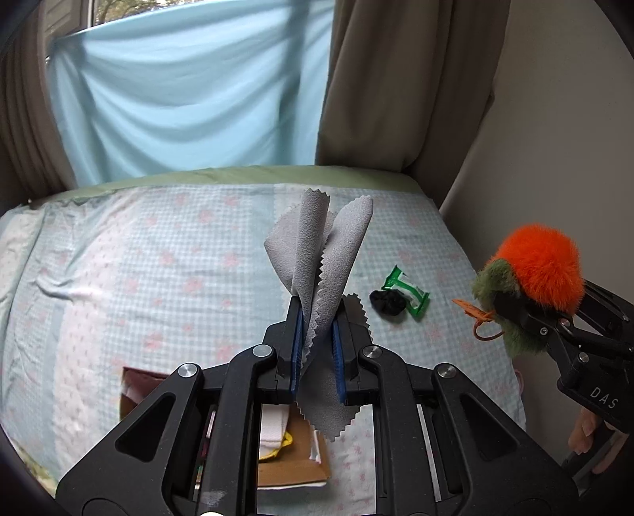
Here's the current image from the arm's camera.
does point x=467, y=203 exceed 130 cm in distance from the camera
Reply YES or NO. NO
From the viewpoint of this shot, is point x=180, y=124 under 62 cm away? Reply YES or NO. NO
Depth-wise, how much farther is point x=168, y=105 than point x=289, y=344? 63.4 cm
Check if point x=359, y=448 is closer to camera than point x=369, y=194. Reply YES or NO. YES
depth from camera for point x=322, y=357 10.5 cm
